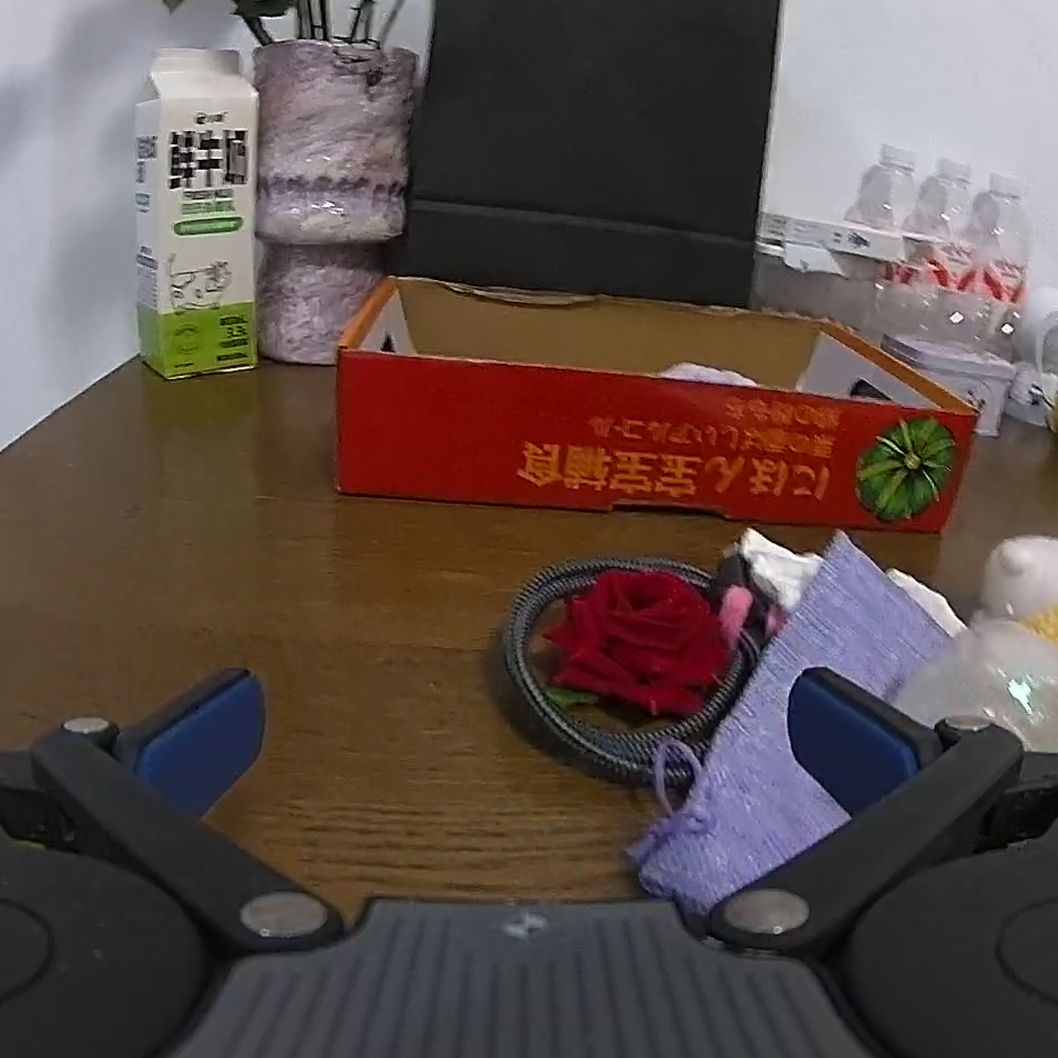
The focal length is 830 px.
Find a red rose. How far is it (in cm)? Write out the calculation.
Pixel: (638, 640)
Opposite edges: (565, 615), (725, 663)
Span in the image = √((725 − 565)² + (663 − 615)²) = 167 px
Physical span ≈ 5.2 cm
Distance = focal length × physical span ÷ span in the image = 830 × 5.2 ÷ 167 = 25.8 cm
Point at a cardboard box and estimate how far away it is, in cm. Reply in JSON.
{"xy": [466, 397], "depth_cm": 36.9}
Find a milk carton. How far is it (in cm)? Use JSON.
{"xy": [197, 103], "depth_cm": 48.1}
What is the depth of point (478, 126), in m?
0.55
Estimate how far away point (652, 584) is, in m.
0.26
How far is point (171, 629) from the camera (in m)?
0.27
